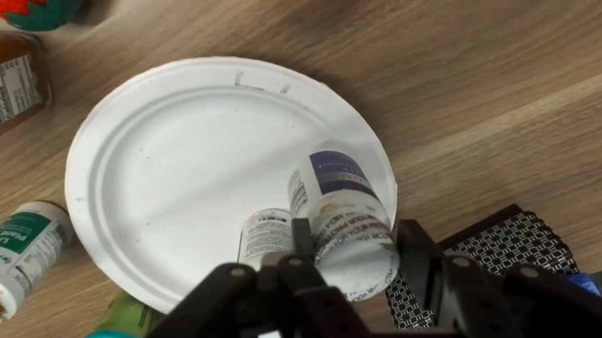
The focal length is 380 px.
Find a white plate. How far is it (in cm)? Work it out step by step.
Pixel: (191, 144)
Endpoints: (74, 224), (357, 112)
Apparent span = sqrt((357 - 74)^2 + (224 - 112)^2) = 304 px
True span: about 20.3 cm
Depth = focal length * true span / apparent span = 380 * 20.3 / 304 = 25.4 cm
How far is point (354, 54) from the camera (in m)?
0.22
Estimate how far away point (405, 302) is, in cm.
27.2
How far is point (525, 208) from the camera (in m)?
0.28
